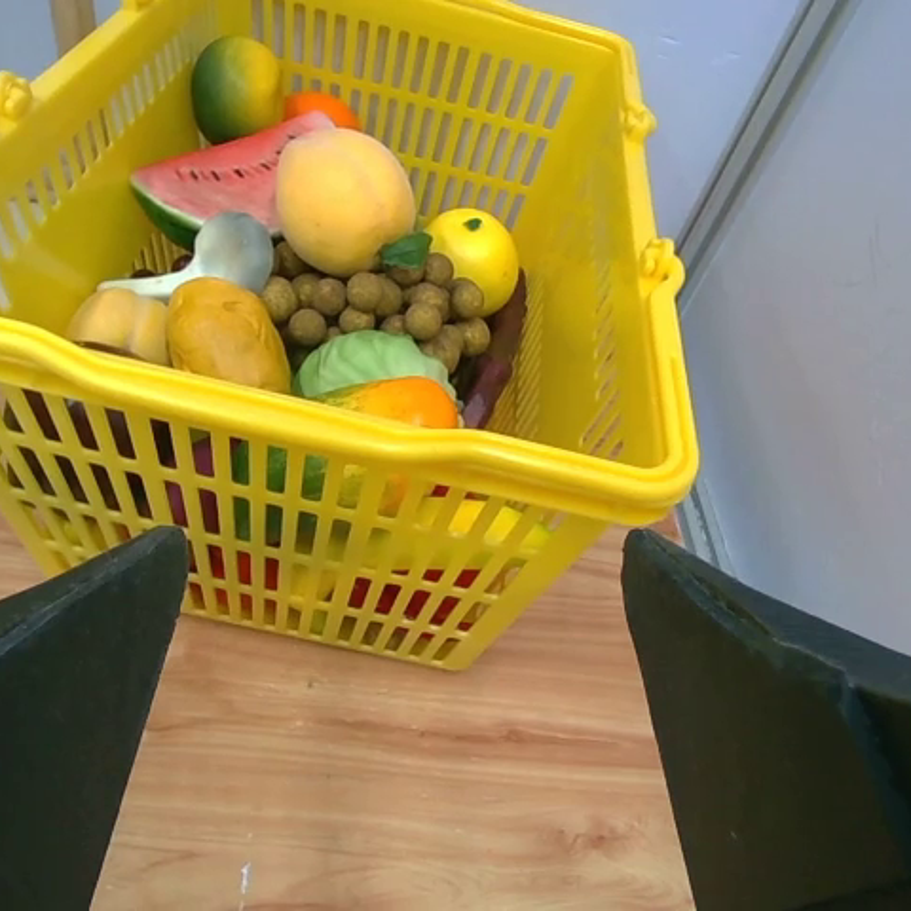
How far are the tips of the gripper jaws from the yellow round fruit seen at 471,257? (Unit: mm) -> 406 millimeters
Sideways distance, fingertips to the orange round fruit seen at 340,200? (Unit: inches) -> Left: 1.7 inches
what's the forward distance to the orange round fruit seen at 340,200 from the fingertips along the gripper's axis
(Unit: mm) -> 282 millimeters
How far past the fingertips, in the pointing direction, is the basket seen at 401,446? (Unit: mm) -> 78 millimeters
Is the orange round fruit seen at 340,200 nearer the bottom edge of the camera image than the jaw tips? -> No
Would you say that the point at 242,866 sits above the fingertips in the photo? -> No
